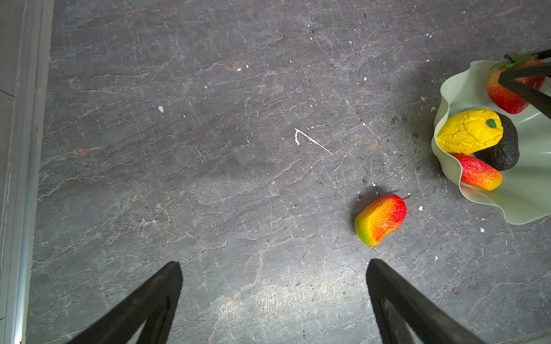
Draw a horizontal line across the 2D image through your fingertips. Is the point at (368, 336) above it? no
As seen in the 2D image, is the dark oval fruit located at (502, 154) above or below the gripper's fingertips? above
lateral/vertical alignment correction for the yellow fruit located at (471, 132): right 29.0 cm, up 0.2 cm
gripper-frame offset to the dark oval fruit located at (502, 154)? right 36.5 cm, down 3.6 cm, forward 21.5 cm
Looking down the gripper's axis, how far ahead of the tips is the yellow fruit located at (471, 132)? about 20.6 cm
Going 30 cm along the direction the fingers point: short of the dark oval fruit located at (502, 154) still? no
